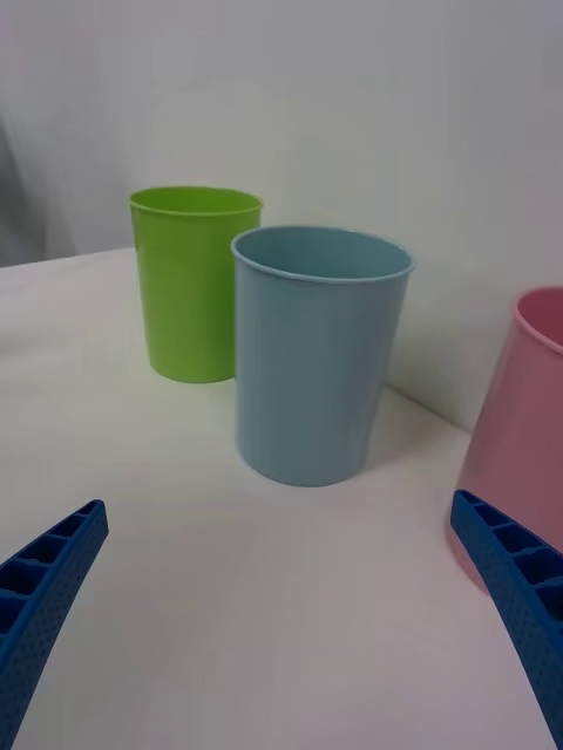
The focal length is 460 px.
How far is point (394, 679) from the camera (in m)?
0.32
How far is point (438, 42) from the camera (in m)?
0.44
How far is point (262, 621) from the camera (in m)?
0.35
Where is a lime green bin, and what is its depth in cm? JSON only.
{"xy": [187, 280], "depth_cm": 53.9}
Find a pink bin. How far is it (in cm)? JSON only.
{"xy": [523, 410], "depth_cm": 30.9}
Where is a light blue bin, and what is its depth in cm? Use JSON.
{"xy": [317, 350], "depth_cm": 38.5}
